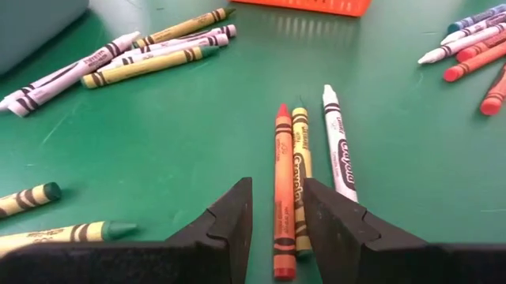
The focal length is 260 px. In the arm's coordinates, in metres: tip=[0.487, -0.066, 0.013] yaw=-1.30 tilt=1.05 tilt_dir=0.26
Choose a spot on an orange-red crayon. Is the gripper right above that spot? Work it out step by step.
Orange-red crayon: pixel (283, 165)
Spot straight below the gripper: (278, 194)
Gap right in the image ≈ 0.004 m
Gap up in the image ≈ 0.017 m
Image right, in the arm's axes = (cos(yaw), sin(yaw)) = (cos(-1.30), sin(-1.30)) = (0.267, -0.964)
Image up, in the arm's axes = (-sin(yaw), cos(yaw)) = (0.964, 0.267)
Move = gap right × image right + gap up × image up = 0.004 × (0.267, -0.964) + 0.017 × (0.964, 0.267) = (0.017, 0.001) m
Goal = tip + move = (0.487, -0.066) + (0.017, 0.001) = (0.504, -0.065) m
Length of the move = √(0.017² + 0.001²) = 0.017 m
Lined up (within 0.02 m)? 0.017 < 0.02, so yes
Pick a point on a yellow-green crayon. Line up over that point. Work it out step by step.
Yellow-green crayon: pixel (99, 79)
Spot straight below the gripper: (278, 194)
Gap right in the image ≈ -0.110 m
Gap up in the image ≈ 0.080 m
Image right, in the arm's axes = (cos(yaw), sin(yaw)) = (cos(-1.30), sin(-1.30)) = (0.267, -0.964)
Image up, in the arm's axes = (-sin(yaw), cos(yaw)) = (0.964, 0.267)
Move = gap right × image right + gap up × image up = -0.110 × (0.267, -0.964) + 0.080 × (0.964, 0.267) = (0.048, 0.127) m
Goal = tip + move = (0.487, -0.066) + (0.048, 0.127) = (0.535, 0.061) m
Length of the move = √(0.048² + 0.127²) = 0.136 m
Lined up before the move (within 0.02 m)? 0.136 ≥ 0.02, so no
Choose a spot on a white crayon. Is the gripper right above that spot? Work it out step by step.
White crayon: pixel (27, 103)
Spot straight below the gripper: (278, 194)
Gap right in the image ≈ -0.144 m
Gap up in the image ≈ 0.058 m
Image right, in the arm's axes = (cos(yaw), sin(yaw)) = (cos(-1.30), sin(-1.30)) = (0.267, -0.964)
Image up, in the arm's axes = (-sin(yaw), cos(yaw)) = (0.964, 0.267)
Move = gap right × image right + gap up × image up = -0.144 × (0.267, -0.964) + 0.058 × (0.964, 0.267) = (0.017, 0.154) m
Goal = tip + move = (0.487, -0.066) + (0.017, 0.154) = (0.504, 0.088) m
Length of the move = √(0.017² + 0.154²) = 0.155 m
Lined up (within 0.02 m)? 0.155 ≥ 0.02, so no
